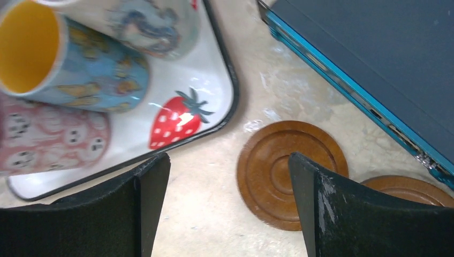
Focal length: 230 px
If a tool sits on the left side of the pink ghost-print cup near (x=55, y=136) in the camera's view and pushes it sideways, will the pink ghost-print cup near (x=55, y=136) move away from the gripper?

No.

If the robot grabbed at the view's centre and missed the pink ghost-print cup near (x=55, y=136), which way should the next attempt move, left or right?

Left.

